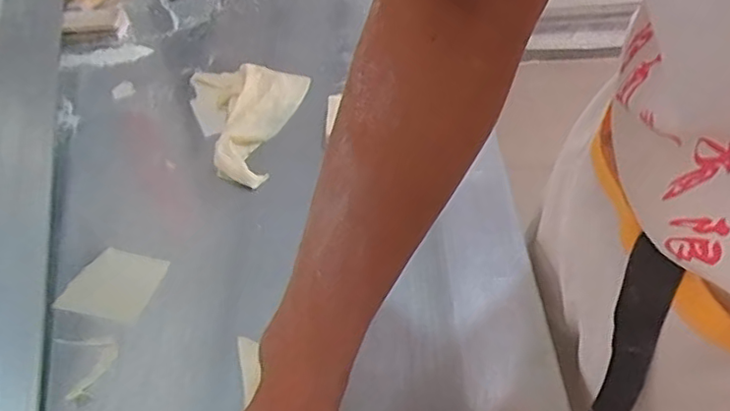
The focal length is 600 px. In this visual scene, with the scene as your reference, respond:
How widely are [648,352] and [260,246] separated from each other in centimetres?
38.5

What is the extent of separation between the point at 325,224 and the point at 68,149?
0.55 metres

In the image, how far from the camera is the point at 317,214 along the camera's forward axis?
0.33 metres

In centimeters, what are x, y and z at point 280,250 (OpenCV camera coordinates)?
(-8.8, 4.7, 62.4)

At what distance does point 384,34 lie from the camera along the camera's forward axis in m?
0.33

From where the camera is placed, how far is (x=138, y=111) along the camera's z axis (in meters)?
0.80

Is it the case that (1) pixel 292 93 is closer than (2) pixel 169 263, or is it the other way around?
(2) pixel 169 263

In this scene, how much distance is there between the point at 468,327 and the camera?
0.54 meters

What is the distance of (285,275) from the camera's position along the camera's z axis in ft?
1.99

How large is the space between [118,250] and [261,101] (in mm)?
271

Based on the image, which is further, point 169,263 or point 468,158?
point 169,263

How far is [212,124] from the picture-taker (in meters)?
0.77

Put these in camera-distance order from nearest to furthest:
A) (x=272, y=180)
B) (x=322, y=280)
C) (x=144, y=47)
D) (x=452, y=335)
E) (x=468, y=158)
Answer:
(x=322, y=280), (x=468, y=158), (x=452, y=335), (x=272, y=180), (x=144, y=47)

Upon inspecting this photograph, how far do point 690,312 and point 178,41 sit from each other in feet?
2.65

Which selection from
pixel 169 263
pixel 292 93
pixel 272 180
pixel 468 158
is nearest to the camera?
pixel 468 158

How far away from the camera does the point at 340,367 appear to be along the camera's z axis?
31.6 centimetres

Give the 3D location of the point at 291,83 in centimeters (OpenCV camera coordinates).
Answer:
(-10.0, -16.8, 81.9)

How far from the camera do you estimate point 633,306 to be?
1.229 ft

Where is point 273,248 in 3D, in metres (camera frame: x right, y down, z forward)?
(-0.095, 0.045, 0.623)

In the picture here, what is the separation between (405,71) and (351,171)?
0.202 feet

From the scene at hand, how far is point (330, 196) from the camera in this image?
1.089ft

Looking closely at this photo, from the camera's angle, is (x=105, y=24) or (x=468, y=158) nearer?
(x=468, y=158)

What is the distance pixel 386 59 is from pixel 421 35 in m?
0.02
